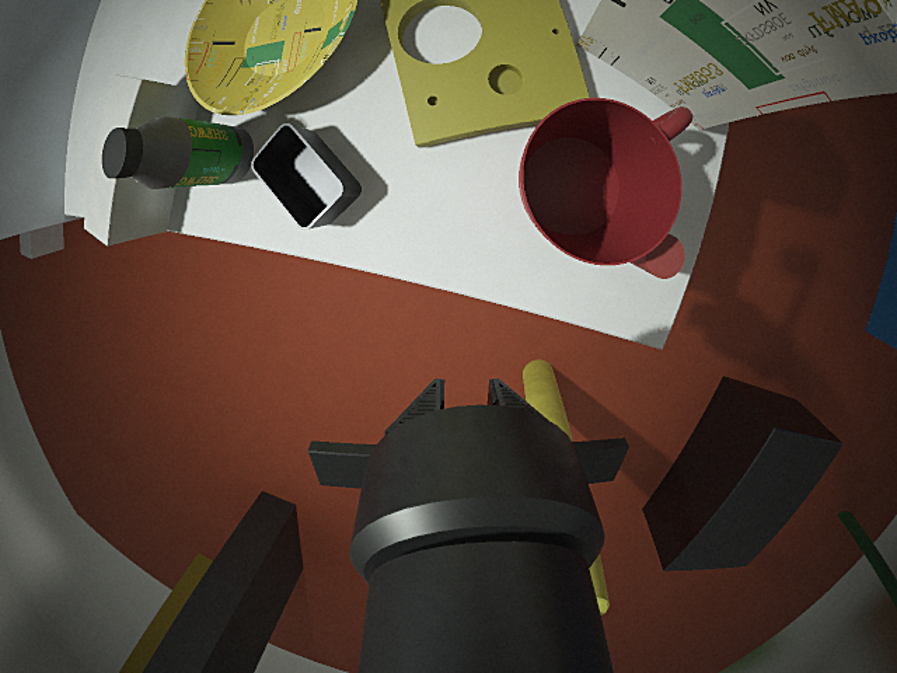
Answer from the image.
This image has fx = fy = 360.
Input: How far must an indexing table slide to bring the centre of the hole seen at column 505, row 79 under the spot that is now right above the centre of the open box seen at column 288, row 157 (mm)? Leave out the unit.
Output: 144
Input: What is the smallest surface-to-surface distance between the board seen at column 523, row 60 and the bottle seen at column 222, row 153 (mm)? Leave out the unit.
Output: 125
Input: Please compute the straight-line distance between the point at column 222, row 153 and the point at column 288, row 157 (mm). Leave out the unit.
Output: 50
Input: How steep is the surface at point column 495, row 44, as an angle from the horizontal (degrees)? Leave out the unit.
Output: 0
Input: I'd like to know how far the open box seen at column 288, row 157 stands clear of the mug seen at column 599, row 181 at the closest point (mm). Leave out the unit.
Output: 104
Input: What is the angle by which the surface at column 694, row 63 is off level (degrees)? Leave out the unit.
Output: 90
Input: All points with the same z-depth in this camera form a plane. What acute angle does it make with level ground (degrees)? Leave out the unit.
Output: 23
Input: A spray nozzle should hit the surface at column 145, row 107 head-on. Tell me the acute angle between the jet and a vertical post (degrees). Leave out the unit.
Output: 90
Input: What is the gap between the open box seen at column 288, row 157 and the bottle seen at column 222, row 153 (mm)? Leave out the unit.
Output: 25
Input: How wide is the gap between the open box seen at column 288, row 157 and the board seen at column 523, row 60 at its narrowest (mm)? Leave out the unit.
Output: 48
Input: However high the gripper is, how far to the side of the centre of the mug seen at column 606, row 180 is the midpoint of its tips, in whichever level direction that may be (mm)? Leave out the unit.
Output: 115
